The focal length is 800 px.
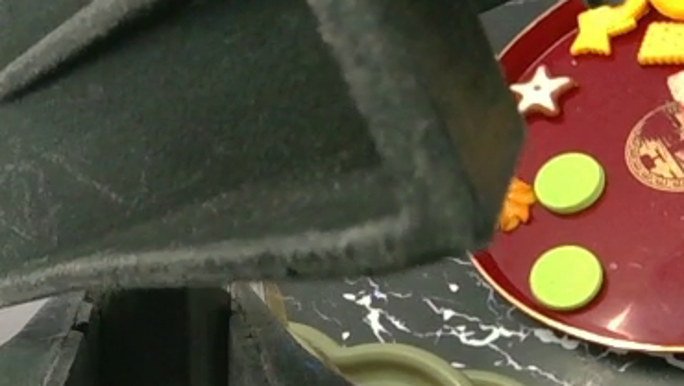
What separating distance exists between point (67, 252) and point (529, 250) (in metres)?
0.53

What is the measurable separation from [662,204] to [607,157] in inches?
2.12

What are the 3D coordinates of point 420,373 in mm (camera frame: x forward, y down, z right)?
(424, 93, 38)

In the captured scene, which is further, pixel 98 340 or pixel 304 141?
pixel 98 340

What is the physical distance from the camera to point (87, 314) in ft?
0.38

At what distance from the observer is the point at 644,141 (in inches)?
23.00

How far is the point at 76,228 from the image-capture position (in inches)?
3.21

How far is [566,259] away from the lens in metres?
0.56

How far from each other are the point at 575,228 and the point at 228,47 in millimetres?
537

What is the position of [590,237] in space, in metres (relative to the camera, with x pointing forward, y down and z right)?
(0.568, 0.029, 0.159)

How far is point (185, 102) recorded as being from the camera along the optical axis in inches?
2.71

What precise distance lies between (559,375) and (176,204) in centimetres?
49.6

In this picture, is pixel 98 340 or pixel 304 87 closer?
pixel 304 87

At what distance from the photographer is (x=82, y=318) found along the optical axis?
0.11 meters

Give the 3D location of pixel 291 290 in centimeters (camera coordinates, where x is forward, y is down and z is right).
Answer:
(68.0, 8.3, -4.5)

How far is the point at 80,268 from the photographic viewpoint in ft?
0.26

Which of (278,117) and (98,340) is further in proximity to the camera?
(98,340)

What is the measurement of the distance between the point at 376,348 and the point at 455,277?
182 millimetres

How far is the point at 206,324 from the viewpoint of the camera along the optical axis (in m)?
0.12

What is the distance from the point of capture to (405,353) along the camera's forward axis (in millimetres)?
429

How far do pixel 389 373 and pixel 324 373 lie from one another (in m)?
0.34
